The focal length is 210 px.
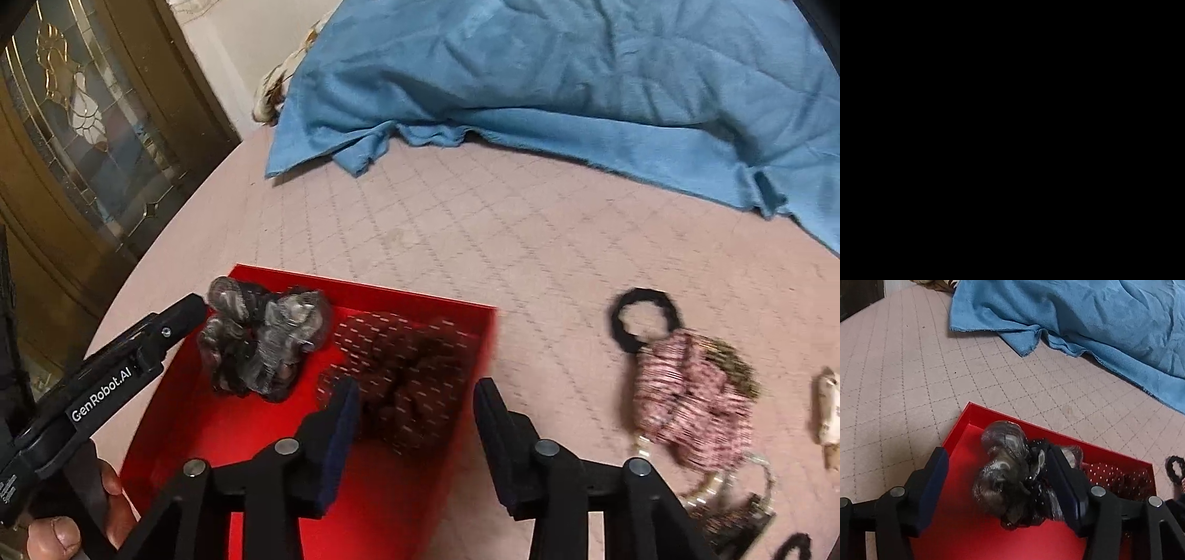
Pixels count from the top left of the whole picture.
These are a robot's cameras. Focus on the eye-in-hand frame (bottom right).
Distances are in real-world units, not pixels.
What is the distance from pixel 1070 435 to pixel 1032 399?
0.074m

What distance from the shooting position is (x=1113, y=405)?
12.66 inches

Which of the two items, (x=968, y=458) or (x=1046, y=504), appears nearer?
(x=1046, y=504)

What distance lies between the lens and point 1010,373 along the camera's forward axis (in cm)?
31.7

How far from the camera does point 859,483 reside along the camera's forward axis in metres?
0.156

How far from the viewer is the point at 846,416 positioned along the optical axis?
19.9 cm

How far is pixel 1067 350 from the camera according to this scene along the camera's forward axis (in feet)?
1.338

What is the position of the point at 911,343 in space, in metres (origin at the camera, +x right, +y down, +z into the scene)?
(-0.183, -0.136, 0.320)

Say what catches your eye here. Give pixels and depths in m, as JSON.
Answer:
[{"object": "red box", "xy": [967, 558], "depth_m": 0.142}, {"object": "grey-black scrunchie", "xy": [1010, 475], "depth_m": 0.155}]

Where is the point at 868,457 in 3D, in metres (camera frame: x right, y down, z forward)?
(-0.153, 0.044, 0.177)

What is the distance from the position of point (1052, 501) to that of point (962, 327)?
0.321 meters

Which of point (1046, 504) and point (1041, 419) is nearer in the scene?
point (1046, 504)

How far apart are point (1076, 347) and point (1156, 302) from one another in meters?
0.227

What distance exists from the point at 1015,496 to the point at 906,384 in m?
0.214

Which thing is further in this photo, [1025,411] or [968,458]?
[1025,411]

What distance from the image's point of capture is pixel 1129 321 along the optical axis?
13.40 inches

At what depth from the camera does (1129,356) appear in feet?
1.298

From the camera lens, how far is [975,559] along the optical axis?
0.143 meters
